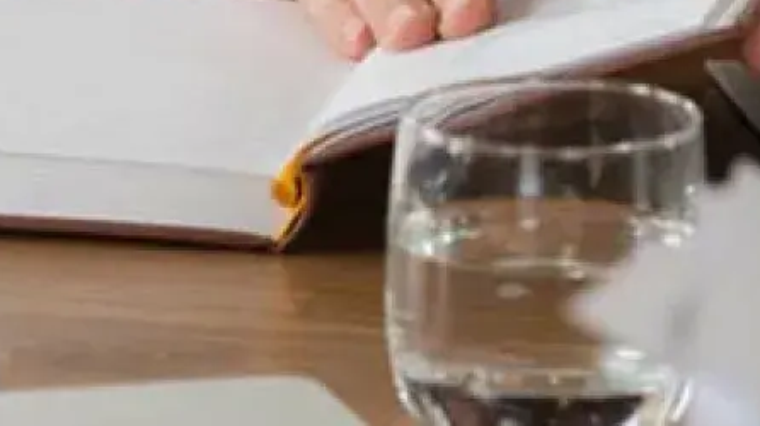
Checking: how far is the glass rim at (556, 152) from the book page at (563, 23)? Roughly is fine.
20 centimetres
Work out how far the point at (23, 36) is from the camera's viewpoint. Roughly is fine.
114 centimetres
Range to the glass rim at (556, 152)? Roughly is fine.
86 centimetres
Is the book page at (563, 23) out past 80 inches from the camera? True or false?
False
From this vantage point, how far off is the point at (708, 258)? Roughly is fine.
85 centimetres
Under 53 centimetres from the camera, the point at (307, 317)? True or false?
False
